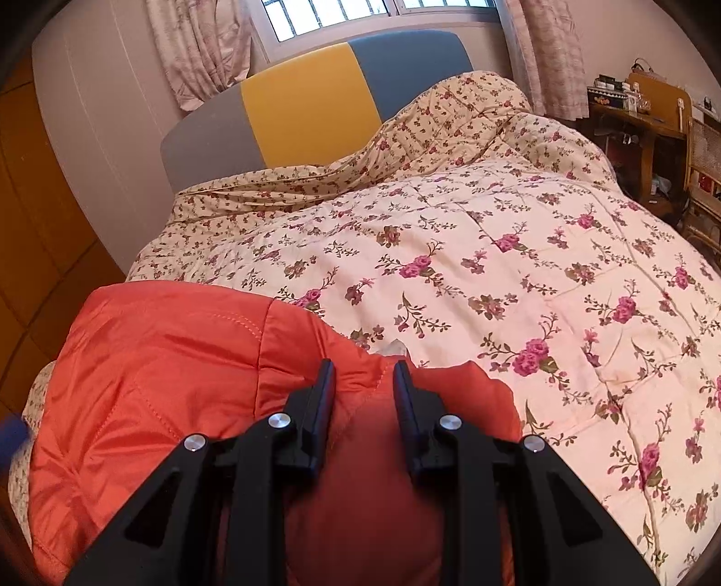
The floral quilt near 499,271 appears at a camera distance of 20.3 cm.
The distance from the camera to point 338,130 exceeds that to point 429,279 by 53.0 cm.
Measured in 3D, the distance from point 338,130 to the floral quilt near 499,271 is 74.4 cm.
Relative to the camera, point 484,159 sits at a depth of 69.2 cm.
Point 574,161 appears at a camera distance of 43.5 cm.
